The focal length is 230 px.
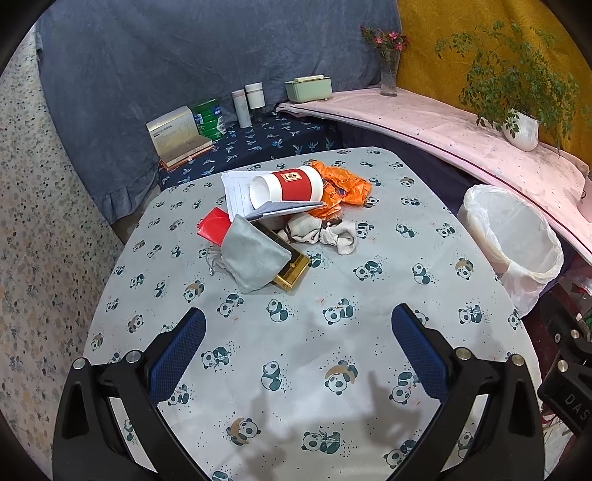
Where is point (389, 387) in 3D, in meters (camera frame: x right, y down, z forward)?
(0.091, 0.145, 0.177)

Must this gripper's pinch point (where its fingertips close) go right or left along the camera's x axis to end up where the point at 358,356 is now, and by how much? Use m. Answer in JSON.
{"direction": "right", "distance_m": 0.064}

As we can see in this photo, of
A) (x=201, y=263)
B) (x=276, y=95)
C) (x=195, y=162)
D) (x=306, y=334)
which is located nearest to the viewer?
(x=306, y=334)

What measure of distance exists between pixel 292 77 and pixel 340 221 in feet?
3.31

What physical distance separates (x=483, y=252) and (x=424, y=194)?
0.535 feet

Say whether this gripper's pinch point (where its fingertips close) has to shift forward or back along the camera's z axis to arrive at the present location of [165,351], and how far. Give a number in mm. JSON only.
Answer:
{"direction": "back", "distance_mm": 60}

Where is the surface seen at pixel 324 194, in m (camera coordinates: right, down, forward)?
(0.042, -0.071, 0.342)

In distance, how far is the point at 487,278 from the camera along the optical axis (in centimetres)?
23.1

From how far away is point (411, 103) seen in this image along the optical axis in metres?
0.84

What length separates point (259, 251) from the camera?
245 millimetres

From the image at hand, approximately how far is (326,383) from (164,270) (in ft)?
1.01

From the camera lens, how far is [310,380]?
0.20 m

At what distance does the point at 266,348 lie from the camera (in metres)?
0.23

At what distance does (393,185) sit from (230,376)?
421mm

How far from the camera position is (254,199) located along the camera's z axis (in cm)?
30.6

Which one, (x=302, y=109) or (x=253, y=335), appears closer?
(x=253, y=335)

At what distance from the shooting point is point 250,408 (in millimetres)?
181

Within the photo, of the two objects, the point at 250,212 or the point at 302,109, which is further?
the point at 302,109

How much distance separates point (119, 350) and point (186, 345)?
0.935 ft

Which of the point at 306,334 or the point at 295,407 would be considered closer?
the point at 295,407

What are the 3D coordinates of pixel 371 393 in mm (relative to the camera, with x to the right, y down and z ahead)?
(73, 149, 177)

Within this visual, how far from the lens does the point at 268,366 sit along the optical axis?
21.5cm

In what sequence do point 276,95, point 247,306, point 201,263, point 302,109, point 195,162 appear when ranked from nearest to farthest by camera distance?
1. point 247,306
2. point 201,263
3. point 195,162
4. point 302,109
5. point 276,95

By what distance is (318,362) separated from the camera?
211mm

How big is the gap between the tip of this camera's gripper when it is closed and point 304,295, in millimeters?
147

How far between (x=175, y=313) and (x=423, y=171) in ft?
2.65

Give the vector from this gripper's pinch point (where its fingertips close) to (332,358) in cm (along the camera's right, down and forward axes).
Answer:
(3.8, 8.7, 8.1)
